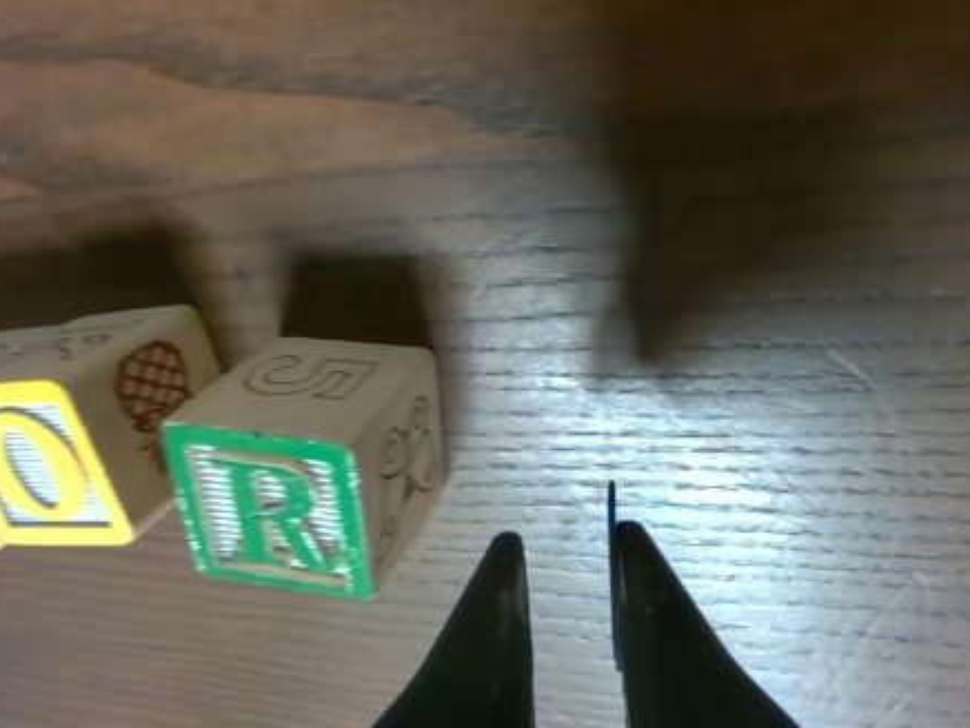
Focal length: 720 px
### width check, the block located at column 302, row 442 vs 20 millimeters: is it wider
Yes.

